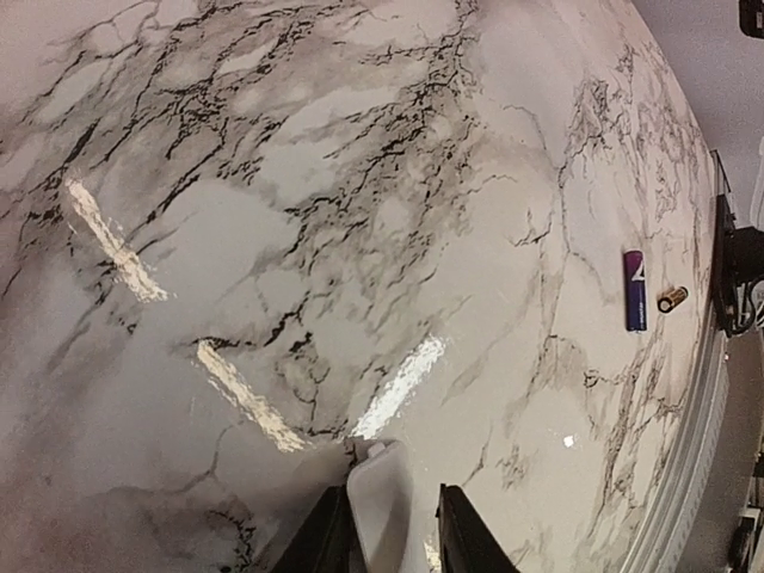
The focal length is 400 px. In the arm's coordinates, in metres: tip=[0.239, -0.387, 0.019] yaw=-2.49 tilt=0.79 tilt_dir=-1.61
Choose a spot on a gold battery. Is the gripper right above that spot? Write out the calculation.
Gold battery: at (672, 299)
Where the gripper would land: (379, 496)
Gap right in the image ≈ 0.215 m
Gap up in the image ≈ 0.065 m
Image right, in the arm's axes = (cos(yaw), sin(yaw)) = (cos(-2.49), sin(-2.49)) = (-0.795, -0.606)
Image up, in the arm's axes = (-sin(yaw), cos(yaw)) = (0.606, -0.795)
Move = gap right * image right + gap up * image up = 0.215 * (-0.795, -0.606) + 0.065 * (0.606, -0.795) = (-0.132, -0.182) m
Goal = tip + move = (0.239, -0.387) + (-0.132, -0.182) = (0.107, -0.569) m
Length of the move = sqrt((-0.132)^2 + (-0.182)^2) = 0.225 m
Lined up (within 0.02 m)? 0.225 >= 0.02, so no
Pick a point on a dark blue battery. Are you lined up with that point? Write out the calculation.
Dark blue battery: at (633, 259)
Where the gripper would land: (379, 496)
Gap right in the image ≈ 0.154 m
Gap up in the image ≈ 0.084 m
Image right, in the arm's axes = (cos(yaw), sin(yaw)) = (cos(-2.49), sin(-2.49)) = (-0.795, -0.606)
Image up, in the arm's axes = (-sin(yaw), cos(yaw)) = (0.606, -0.795)
Move = gap right * image right + gap up * image up = 0.154 * (-0.795, -0.606) + 0.084 * (0.606, -0.795) = (-0.072, -0.160) m
Goal = tip + move = (0.239, -0.387) + (-0.072, -0.160) = (0.167, -0.547) m
Length of the move = sqrt((-0.072)^2 + (-0.160)^2) = 0.175 m
Lined up (within 0.02 m)? 0.175 >= 0.02, so no
